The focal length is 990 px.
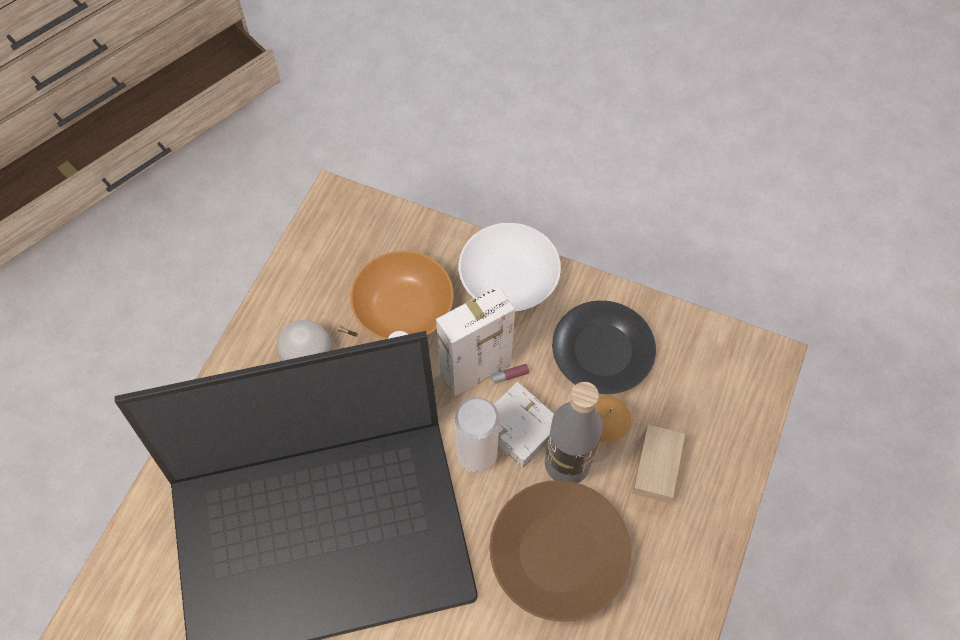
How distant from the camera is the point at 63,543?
1976mm

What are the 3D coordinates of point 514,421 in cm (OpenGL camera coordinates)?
(4.5, -13.1, -127.5)

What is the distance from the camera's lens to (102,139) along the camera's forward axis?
7.442ft

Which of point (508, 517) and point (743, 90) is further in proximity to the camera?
point (743, 90)

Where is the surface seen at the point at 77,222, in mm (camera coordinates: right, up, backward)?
(-946, 229, -2318)

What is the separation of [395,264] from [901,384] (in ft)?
4.240

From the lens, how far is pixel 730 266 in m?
2.269

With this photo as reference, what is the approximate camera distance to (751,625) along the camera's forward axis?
1.908m

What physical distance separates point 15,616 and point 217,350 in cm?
94.2

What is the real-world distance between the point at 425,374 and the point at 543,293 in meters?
0.265

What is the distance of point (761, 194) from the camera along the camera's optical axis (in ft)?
7.737

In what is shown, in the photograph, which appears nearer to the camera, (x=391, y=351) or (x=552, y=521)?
(x=391, y=351)

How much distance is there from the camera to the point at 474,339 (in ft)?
3.944

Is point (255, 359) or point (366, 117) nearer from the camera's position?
point (255, 359)

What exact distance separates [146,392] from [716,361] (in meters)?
0.739

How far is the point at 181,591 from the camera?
1.197 meters

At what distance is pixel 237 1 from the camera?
225.1cm
